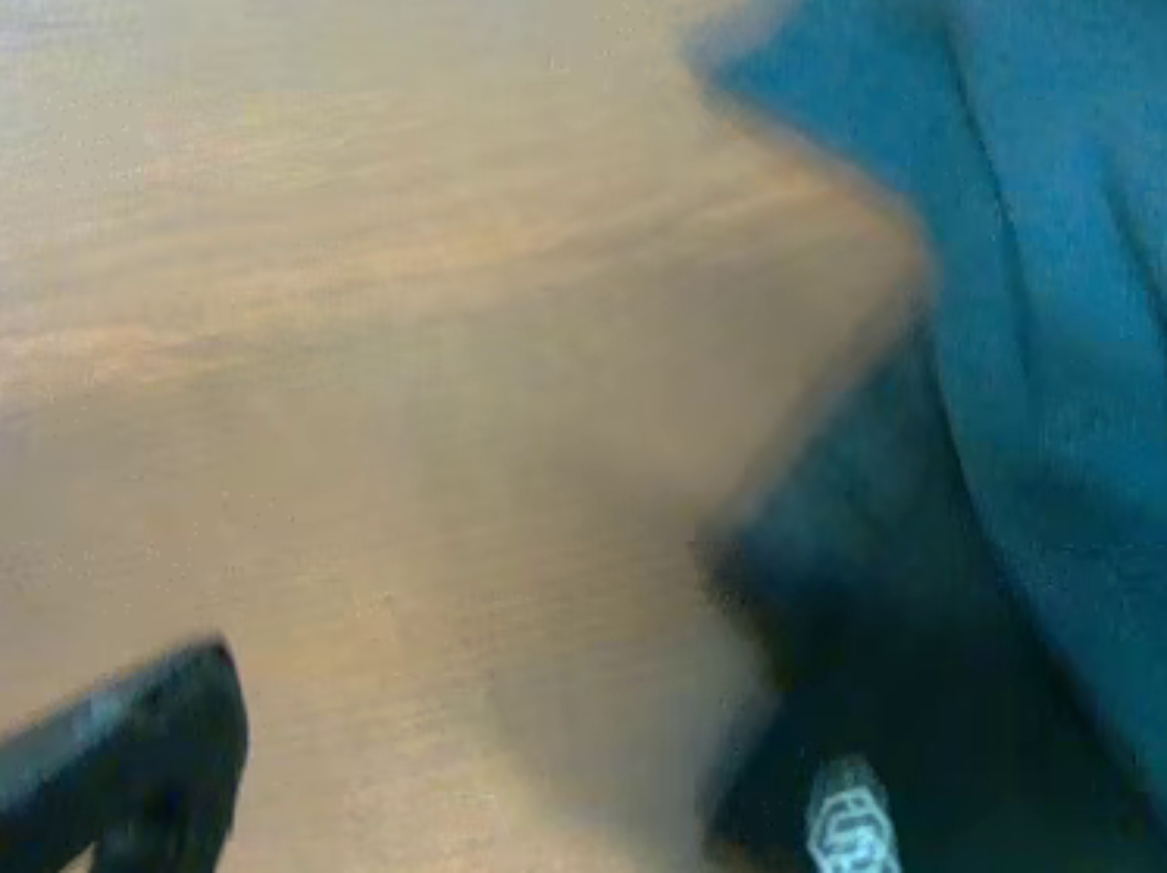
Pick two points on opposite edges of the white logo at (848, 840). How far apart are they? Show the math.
True size ≈ 1.8 cm
Opposite edges: (809, 848), (892, 832)
Apparent size = √((892 − 809)² + (848 − 832)²) = 85 px
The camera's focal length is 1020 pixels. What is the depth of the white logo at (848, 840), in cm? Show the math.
Depth = focal length × true size ÷ apparent size = 1020 × 1.8 ÷ 85 = 21.6 cm
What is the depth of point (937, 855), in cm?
20.9
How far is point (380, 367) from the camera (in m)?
0.310
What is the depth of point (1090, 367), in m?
0.251
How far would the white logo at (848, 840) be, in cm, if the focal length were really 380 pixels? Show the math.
Depth = focal length × true size ÷ apparent size = 380 × 1.8 ÷ 85 = 8.0 cm
